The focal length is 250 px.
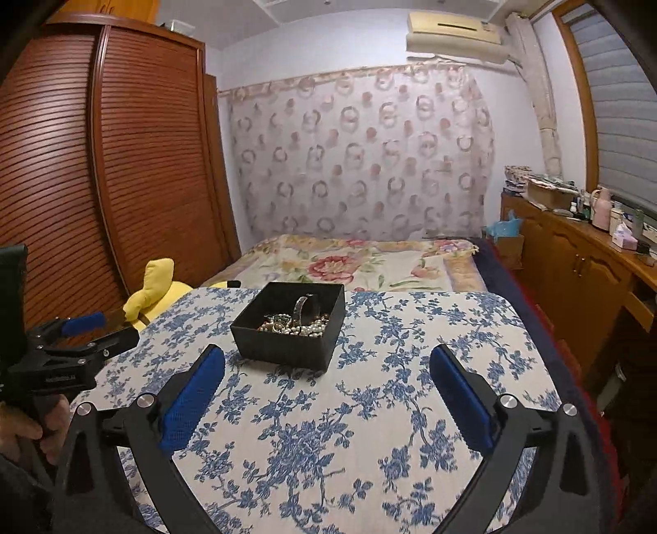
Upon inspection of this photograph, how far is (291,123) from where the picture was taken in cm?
189.2

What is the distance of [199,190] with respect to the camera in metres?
1.181

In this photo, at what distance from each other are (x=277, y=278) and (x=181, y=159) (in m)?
0.787

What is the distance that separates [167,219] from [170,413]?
3.860 feet

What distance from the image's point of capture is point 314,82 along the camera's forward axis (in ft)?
5.536

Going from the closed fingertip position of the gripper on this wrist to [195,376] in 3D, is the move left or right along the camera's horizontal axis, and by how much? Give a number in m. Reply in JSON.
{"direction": "left", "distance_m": 0.052}

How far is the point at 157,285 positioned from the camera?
64.4 centimetres

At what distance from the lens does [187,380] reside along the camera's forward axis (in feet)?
0.258

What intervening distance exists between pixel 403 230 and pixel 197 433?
84.80 inches

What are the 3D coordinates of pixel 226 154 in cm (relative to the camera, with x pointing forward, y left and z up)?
(204.5, 95.2, 115.2)

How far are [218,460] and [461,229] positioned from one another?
2.276 meters

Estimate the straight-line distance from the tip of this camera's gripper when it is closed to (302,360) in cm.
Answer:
19.1

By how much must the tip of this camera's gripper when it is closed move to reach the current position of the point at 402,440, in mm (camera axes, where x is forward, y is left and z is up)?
(74, -73, -123)

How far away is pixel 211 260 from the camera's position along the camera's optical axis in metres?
1.315

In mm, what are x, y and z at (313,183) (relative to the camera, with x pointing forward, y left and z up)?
(2105, 118, 814)

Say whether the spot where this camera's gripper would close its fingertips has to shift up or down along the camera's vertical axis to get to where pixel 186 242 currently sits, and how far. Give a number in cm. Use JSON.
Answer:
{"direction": "up", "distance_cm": 20.7}

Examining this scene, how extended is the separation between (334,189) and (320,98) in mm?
841

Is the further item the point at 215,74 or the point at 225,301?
the point at 215,74

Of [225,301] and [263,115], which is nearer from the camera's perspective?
[225,301]

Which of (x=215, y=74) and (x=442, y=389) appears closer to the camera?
(x=442, y=389)

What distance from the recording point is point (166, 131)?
86.3 centimetres

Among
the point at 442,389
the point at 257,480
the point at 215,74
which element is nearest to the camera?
the point at 442,389

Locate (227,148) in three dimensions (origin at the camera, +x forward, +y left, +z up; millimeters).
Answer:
(2038, 946, 1216)

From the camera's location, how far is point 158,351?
354 millimetres

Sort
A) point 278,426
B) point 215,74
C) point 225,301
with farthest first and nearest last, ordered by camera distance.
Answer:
point 215,74 → point 225,301 → point 278,426

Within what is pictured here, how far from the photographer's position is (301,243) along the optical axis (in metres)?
1.540

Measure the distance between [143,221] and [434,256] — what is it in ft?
4.542
